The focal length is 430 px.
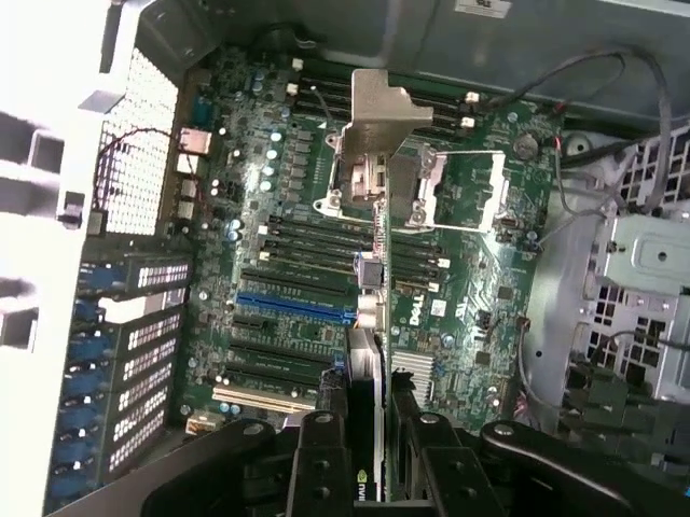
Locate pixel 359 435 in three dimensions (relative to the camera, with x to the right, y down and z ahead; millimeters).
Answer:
(5, 55, 135)

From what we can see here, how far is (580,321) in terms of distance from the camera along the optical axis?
1.228ft

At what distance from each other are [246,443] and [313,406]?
26.6 cm

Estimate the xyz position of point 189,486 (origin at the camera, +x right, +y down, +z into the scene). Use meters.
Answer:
(-0.030, 0.043, 0.081)

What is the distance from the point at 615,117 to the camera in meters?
0.359

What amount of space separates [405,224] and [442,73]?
0.125 metres

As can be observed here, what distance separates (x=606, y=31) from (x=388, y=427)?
261 mm

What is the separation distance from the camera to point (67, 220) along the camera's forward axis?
0.207 meters

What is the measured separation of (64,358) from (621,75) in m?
0.387

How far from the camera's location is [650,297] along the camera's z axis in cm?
30.7

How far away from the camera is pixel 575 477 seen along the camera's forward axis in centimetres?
8.3

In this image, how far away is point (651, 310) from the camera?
30.4 cm

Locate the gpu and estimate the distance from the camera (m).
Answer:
(369, 372), 0.143 m

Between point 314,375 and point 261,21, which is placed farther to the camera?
point 314,375

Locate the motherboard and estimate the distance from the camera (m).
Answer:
(292,231), 0.355 m

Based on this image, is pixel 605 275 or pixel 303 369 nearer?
pixel 605 275

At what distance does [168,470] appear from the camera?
8.3 centimetres

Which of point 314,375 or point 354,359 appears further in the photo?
point 314,375

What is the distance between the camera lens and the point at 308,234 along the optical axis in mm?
355
